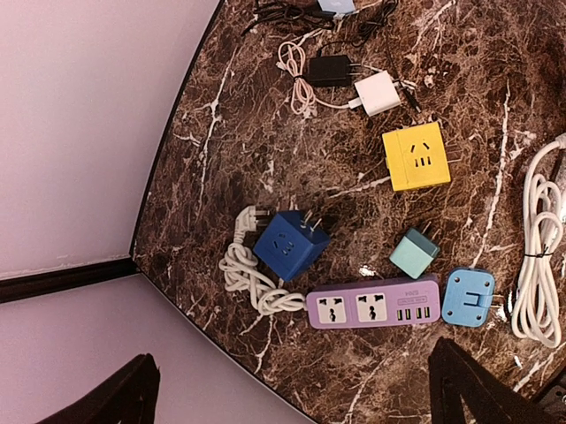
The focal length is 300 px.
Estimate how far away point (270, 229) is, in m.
0.349
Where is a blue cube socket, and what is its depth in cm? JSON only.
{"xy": [289, 245], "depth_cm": 33.7}
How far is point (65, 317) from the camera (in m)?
0.427
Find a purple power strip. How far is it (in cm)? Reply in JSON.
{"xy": [392, 302], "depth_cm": 31.0}
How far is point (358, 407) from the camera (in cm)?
36.2
